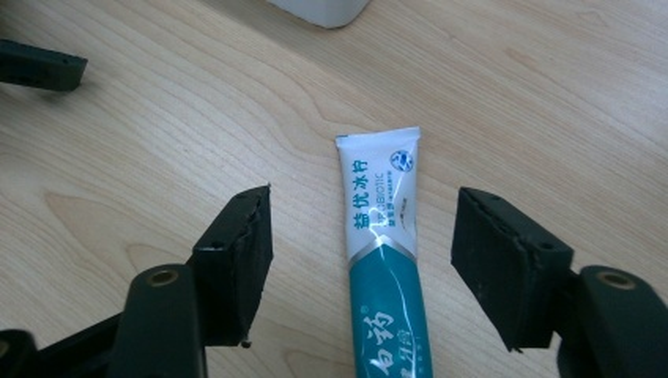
[request] Estimate, in the real 3D scene, the distance from the surface at (487, 169) to the surface at (257, 82). (Unit: inches) Roughly is fine. Leave out the unit.
[reply] 6
[request] Compare the depth of the surface at (52, 32) and the surface at (542, 213); which is closer to the camera?
[reply] surface at (542, 213)
[request] What depth does the camera see the surface at (257, 82) at (inches)? Roughly is fine. Leave out the unit.
[reply] 8
[request] Depth-wise, the surface at (588, 131) or the surface at (100, 259): which comes first?
[reply] surface at (100, 259)
[request] How much distance separates the camera from the surface at (227, 103) (inches)? Roughly is fine. Leave out the unit.
[reply] 8
[request] The surface at (487, 169) — depth (inches)? Roughly is fine. Leave out the unit.
[reply] 8
[request] Next, the distance between the surface at (52, 32) and the surface at (542, 213). (Unit: inches) Roughly is fine. Leave out the unit.
[reply] 13
